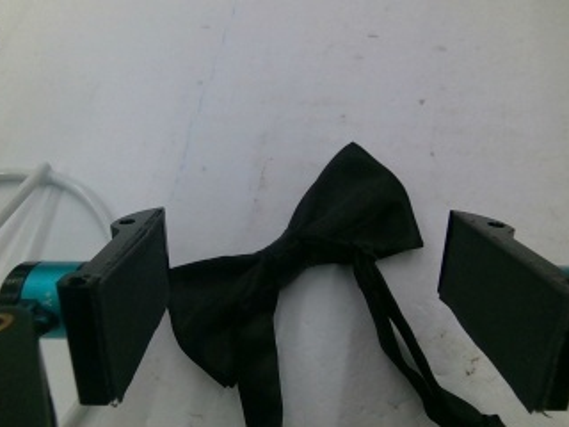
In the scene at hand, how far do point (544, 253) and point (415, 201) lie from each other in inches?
1.92

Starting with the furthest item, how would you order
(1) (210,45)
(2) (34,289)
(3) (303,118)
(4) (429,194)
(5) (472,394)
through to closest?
(1) (210,45) > (3) (303,118) > (4) (429,194) > (5) (472,394) > (2) (34,289)

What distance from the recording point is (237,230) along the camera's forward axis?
161mm

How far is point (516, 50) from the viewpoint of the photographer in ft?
0.58

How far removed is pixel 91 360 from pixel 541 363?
0.269ft

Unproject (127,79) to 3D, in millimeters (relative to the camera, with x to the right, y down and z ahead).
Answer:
(-83, -70, 198)

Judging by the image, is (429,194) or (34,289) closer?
(34,289)

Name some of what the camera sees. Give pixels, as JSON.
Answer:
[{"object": "bow tie", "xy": [335, 221]}]

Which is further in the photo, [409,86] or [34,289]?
[409,86]

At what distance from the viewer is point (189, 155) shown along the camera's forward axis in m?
0.18

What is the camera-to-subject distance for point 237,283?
13.6cm

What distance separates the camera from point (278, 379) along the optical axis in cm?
13.1

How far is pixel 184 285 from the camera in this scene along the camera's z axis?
13.8cm

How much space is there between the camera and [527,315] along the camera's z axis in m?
0.07

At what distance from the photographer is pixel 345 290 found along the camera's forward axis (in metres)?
0.15

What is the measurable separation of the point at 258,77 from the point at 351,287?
0.361 feet

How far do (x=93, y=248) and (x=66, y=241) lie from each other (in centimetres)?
1.4

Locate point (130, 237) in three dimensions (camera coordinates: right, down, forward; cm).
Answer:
(-3.4, 0.5, 8.4)
